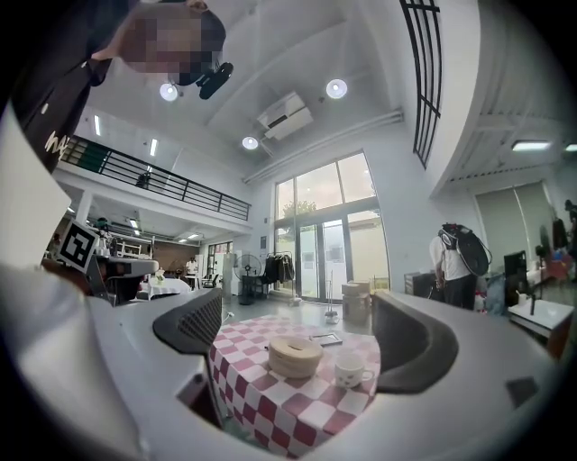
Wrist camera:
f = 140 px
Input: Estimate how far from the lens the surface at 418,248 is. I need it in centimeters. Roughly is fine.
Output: In this image, the depth of the surface at 418,248 is roughly 225 centimeters.
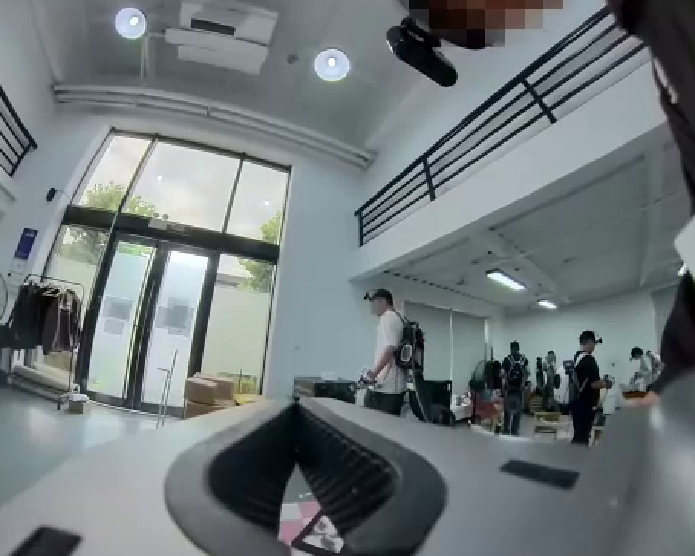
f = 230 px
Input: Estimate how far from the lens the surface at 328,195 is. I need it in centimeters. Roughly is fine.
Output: In this image, the depth of the surface at 328,195 is roughly 404 centimeters.
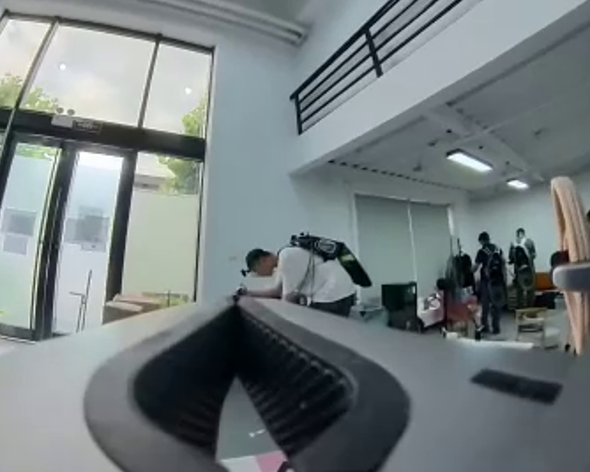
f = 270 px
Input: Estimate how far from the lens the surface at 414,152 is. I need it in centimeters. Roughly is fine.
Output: In this image, the depth of the surface at 414,152 is roughly 368 centimeters.
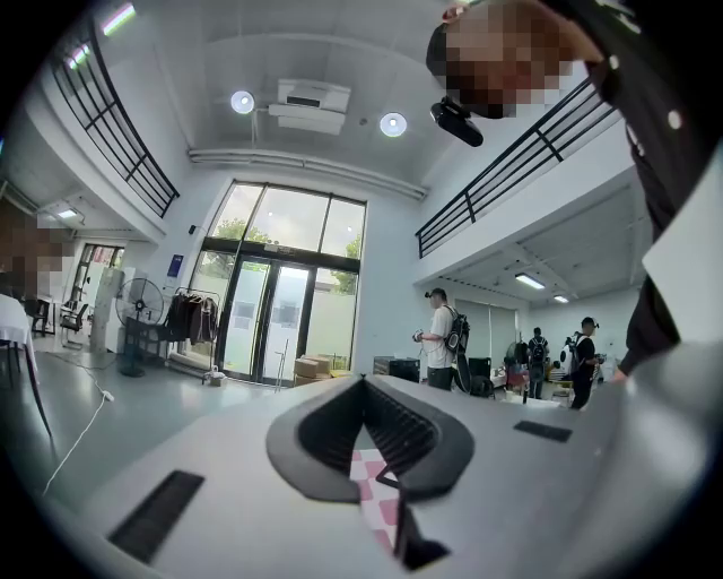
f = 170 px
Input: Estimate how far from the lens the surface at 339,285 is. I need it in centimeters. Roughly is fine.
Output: In this image, the depth of the surface at 339,285 is roughly 349 centimeters.
